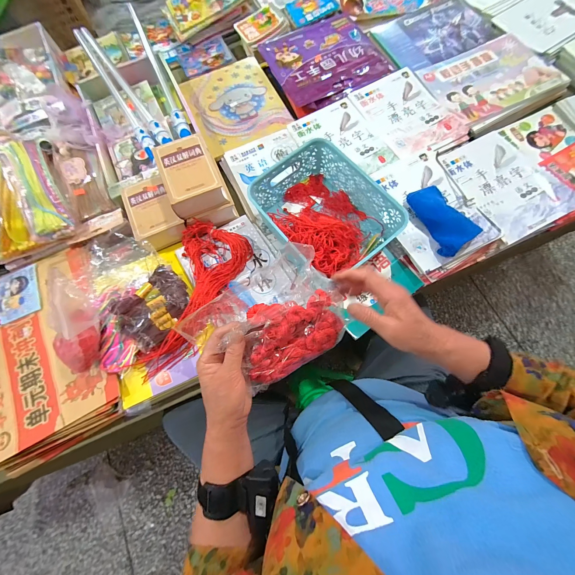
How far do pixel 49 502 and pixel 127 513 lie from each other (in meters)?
0.297

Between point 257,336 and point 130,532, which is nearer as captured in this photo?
point 257,336

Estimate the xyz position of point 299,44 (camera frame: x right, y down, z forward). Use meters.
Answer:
(0.035, -0.705, 0.739)

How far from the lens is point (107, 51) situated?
2.631ft

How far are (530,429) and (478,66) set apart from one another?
0.887 meters

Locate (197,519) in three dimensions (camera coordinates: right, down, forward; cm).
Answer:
(-10.7, 27.4, 30.0)

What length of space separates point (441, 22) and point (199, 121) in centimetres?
74.3

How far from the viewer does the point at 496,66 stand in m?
0.665

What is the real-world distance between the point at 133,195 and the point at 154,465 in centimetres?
98.0

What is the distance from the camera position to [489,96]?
64.1 cm

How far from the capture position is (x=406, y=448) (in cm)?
25.6

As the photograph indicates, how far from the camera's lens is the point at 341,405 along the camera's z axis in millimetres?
399

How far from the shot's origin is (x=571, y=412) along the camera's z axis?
27.0 cm

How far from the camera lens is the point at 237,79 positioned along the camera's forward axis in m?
0.738

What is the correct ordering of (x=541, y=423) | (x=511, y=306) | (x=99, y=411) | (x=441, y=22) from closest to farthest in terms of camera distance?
(x=541, y=423) → (x=99, y=411) → (x=441, y=22) → (x=511, y=306)

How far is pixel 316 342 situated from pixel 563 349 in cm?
123.7

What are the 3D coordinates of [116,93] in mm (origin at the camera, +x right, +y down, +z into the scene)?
(-455, -515, 675)

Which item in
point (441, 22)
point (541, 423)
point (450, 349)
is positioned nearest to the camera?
point (541, 423)

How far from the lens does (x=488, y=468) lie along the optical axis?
21.1 cm

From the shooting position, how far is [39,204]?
0.571 m

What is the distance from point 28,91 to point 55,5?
0.797 m

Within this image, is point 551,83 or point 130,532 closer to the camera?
point 551,83

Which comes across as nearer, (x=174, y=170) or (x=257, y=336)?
(x=257, y=336)
